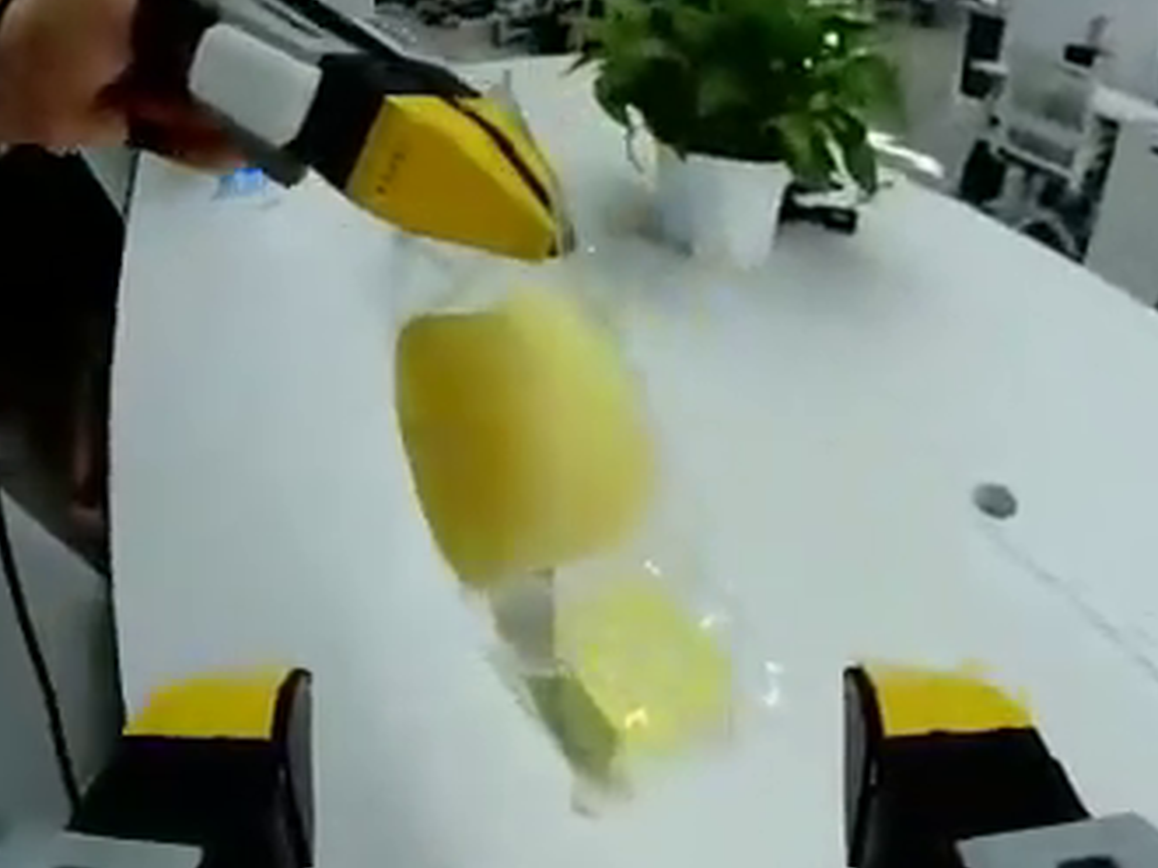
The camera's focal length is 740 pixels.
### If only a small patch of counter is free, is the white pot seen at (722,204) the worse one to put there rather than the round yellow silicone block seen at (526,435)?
Yes

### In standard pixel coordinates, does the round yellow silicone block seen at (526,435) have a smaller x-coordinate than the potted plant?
Yes

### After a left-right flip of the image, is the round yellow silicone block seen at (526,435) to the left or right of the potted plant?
Right

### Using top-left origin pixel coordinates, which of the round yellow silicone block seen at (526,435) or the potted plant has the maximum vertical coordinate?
The round yellow silicone block

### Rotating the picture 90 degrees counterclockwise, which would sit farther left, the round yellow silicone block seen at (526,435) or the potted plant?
The potted plant

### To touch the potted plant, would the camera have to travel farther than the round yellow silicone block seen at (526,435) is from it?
Yes

